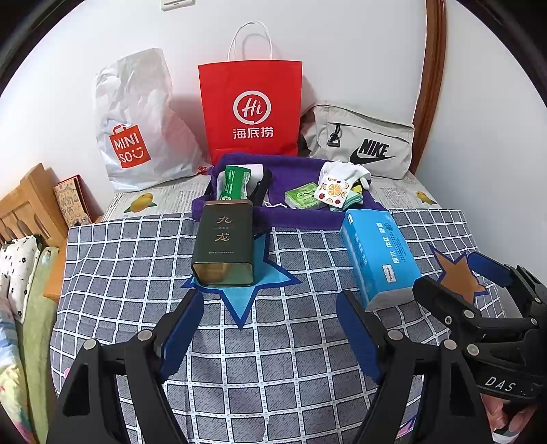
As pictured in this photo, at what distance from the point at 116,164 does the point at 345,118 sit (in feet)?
1.866

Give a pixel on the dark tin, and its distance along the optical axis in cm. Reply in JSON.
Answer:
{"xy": [224, 244], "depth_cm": 26.4}

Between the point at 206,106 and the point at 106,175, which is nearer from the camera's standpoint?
the point at 206,106

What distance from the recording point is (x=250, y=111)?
1.356 ft

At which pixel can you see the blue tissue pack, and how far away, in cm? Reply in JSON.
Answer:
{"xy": [378, 258], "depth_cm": 26.0}

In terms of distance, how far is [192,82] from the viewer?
0.425 meters

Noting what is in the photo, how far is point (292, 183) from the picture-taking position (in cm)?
45.9

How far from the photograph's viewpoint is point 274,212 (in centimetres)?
34.7

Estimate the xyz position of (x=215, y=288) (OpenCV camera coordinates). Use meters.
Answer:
(-0.078, 0.073, 0.290)

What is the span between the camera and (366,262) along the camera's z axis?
0.264 m

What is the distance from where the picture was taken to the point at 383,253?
0.263 metres

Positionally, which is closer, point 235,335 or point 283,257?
point 235,335

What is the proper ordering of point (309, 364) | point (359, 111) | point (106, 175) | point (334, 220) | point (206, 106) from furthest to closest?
point (106, 175) > point (359, 111) > point (206, 106) > point (334, 220) > point (309, 364)

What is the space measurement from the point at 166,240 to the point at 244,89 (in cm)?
35.4

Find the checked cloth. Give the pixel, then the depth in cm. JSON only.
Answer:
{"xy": [130, 259], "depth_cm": 30.9}

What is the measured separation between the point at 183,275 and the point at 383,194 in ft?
1.560

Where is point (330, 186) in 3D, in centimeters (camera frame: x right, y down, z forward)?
(11.7, -9.8, 38.8)

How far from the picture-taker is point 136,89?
26.6 cm

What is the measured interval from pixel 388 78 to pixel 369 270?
64.7cm

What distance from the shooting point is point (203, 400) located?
177mm
